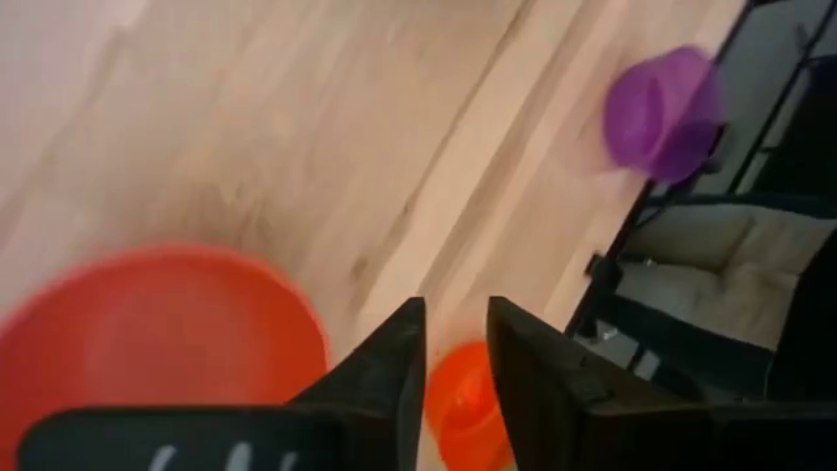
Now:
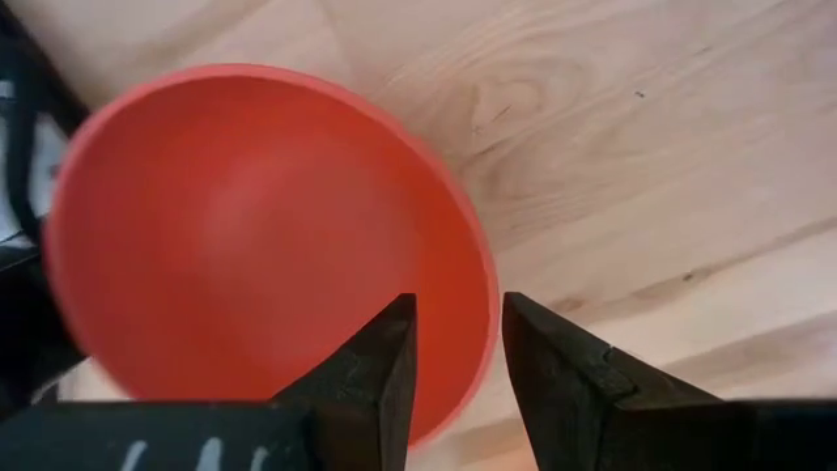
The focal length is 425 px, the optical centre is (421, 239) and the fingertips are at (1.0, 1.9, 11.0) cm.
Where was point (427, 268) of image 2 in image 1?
[262, 308]
